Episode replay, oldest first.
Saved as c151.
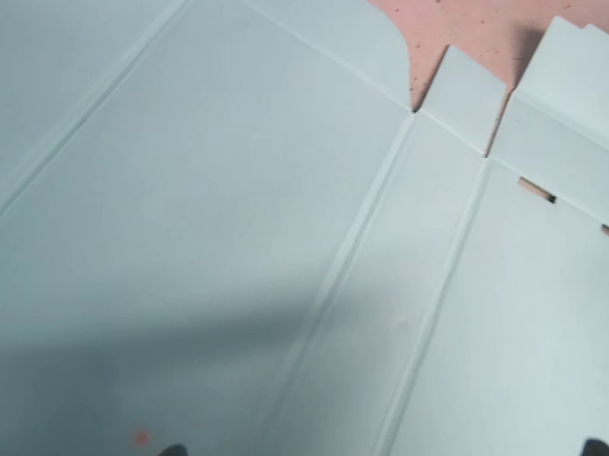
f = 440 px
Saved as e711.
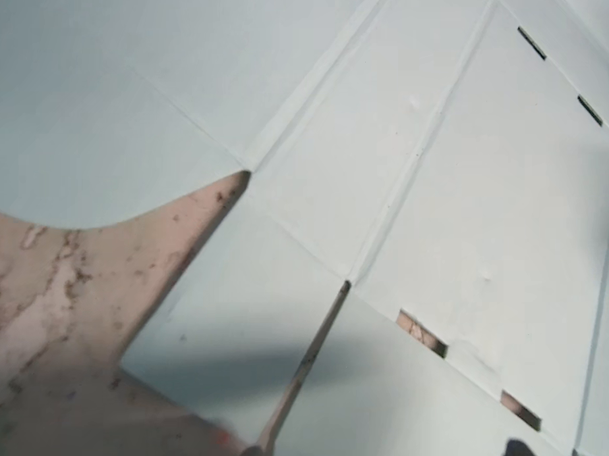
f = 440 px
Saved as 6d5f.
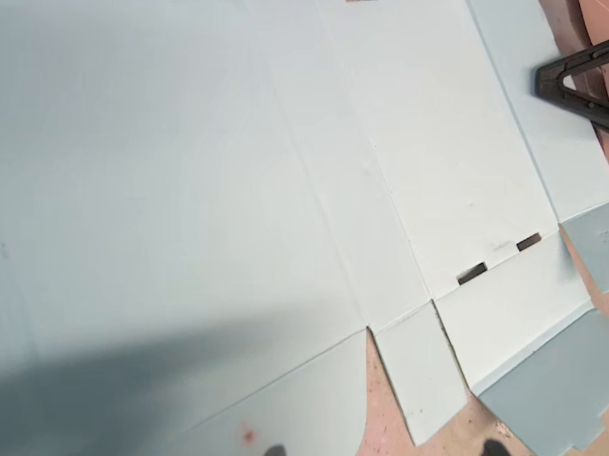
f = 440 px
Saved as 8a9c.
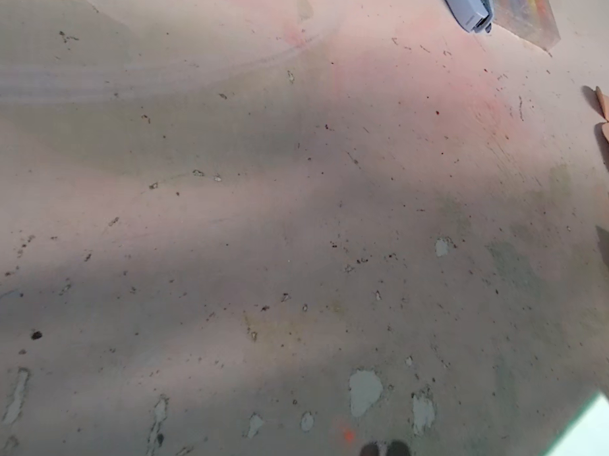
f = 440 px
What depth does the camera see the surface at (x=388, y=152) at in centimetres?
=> The distance between the lens and the surface at (x=388, y=152) is 28.8 centimeters.
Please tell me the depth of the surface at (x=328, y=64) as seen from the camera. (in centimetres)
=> From the lens, the surface at (x=328, y=64) is about 29.6 centimeters away.
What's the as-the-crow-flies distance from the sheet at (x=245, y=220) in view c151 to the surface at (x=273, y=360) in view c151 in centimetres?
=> The 3D distance between the sheet at (x=245, y=220) in view c151 and the surface at (x=273, y=360) in view c151 comes to 4.8 centimeters.
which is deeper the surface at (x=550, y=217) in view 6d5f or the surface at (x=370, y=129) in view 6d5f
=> Given the surface at (x=550, y=217) in view 6d5f and the surface at (x=370, y=129) in view 6d5f, the farther one from the lens is the surface at (x=550, y=217) in view 6d5f.
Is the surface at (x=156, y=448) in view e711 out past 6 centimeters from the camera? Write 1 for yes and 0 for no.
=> 1
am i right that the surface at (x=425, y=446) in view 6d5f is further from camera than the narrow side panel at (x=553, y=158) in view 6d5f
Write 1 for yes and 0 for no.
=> 0
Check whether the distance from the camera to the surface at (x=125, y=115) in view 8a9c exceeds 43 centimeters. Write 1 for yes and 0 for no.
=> 0
